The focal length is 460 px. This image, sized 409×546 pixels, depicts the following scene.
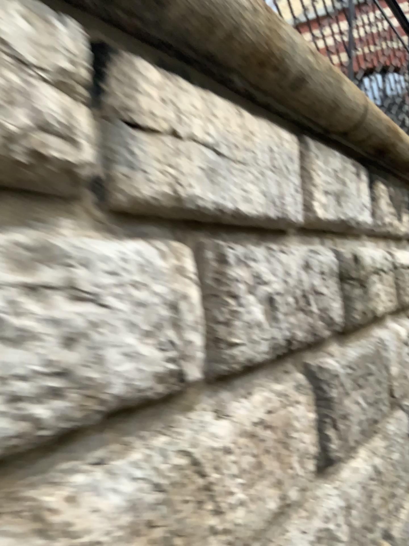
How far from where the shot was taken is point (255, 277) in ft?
4.22

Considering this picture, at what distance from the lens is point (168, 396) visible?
110 centimetres

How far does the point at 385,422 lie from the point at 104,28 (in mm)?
1911

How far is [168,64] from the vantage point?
1.20m

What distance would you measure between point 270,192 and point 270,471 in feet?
2.65

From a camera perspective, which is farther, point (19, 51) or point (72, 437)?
point (72, 437)

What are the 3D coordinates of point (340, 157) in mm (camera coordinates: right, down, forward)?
(616, -490, 2057)

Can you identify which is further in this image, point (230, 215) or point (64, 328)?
point (230, 215)

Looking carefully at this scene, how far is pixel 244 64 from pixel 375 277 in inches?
52.1

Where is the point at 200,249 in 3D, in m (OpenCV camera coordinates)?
(-0.01, -0.05, 1.19)

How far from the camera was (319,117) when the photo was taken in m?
1.79

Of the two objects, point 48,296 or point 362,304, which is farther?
point 362,304

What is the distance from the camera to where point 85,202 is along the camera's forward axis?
939 mm

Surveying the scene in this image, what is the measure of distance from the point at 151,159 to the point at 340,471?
136 centimetres

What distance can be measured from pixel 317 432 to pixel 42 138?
1289mm

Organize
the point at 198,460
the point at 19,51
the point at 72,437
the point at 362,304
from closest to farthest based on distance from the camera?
the point at 19,51
the point at 72,437
the point at 198,460
the point at 362,304

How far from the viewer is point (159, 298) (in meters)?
0.98

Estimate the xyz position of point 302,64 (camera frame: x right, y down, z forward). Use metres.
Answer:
(0.30, -0.62, 1.40)

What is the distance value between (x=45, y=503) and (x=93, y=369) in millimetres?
220

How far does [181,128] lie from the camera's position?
3.50ft

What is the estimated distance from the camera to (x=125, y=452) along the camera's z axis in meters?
0.91

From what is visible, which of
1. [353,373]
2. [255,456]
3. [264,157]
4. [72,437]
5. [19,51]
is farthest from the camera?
[353,373]

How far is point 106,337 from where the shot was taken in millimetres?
846
